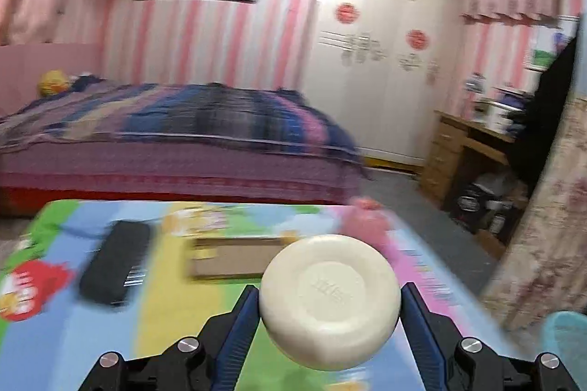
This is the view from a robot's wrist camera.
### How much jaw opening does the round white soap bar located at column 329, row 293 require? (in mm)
55

